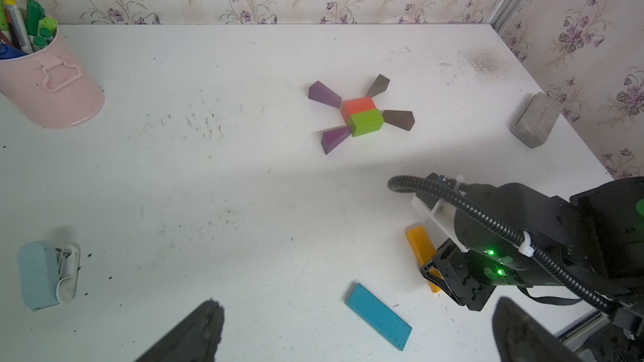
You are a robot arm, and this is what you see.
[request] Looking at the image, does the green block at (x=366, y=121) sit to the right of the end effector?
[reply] yes
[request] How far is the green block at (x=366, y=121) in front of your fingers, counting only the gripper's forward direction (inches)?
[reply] 16.3 inches more.
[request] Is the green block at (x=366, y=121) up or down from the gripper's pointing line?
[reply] The gripper should go down.
